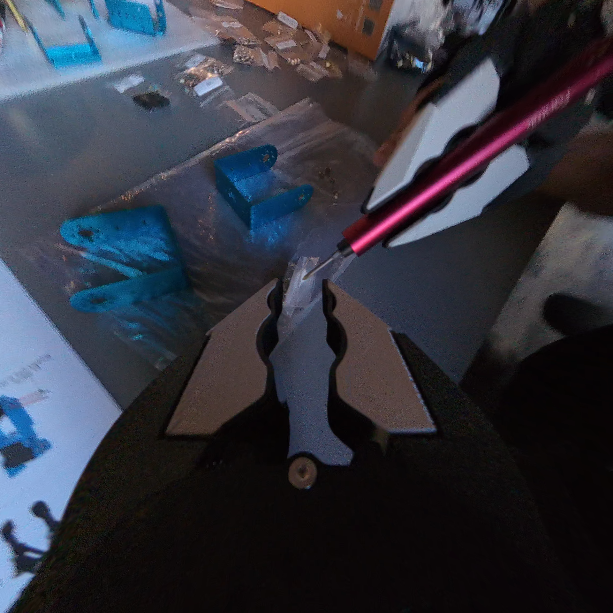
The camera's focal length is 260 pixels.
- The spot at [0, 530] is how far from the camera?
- 11.8 centimeters
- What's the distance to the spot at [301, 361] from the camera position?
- 17.7 centimeters
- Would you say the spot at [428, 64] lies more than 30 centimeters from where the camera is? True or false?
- true
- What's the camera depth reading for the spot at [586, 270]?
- 147.0 centimeters
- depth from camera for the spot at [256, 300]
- 11.3 centimeters
